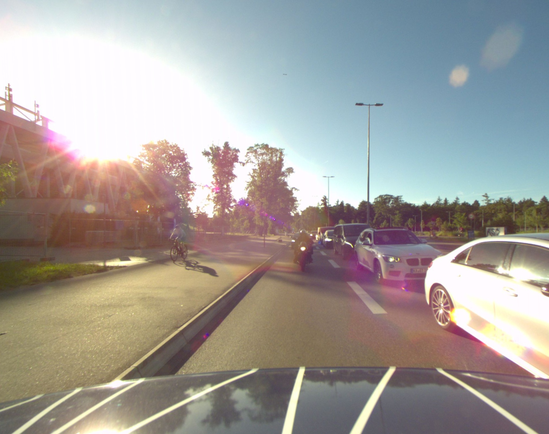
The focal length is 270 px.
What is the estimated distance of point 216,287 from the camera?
7.43 metres

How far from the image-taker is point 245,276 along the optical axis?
8894mm

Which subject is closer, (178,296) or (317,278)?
(178,296)

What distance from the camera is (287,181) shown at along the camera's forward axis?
2680 inches

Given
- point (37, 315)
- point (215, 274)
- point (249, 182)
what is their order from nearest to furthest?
point (37, 315) → point (215, 274) → point (249, 182)

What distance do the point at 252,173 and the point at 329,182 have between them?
26827mm

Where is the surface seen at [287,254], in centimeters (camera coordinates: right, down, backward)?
(106, 267, -1884)

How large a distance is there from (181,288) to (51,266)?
6.68 meters

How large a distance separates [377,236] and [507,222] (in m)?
37.2

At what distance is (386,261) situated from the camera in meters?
6.57

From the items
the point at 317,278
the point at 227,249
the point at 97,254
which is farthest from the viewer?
the point at 227,249

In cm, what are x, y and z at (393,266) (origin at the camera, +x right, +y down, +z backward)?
(310, 128, -653)

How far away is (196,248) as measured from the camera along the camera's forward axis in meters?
22.0

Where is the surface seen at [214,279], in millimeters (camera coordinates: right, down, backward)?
(-1811, 1965, -8502)

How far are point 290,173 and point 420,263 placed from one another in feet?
227

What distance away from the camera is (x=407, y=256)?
256 inches

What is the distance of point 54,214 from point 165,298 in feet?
78.6

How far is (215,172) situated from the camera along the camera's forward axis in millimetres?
55497

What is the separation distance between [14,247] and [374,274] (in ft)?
83.0

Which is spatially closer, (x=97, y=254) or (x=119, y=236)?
(x=97, y=254)

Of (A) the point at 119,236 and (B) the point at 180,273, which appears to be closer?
(B) the point at 180,273

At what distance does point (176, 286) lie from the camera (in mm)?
7392

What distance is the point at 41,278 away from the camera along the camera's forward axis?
28.3 feet
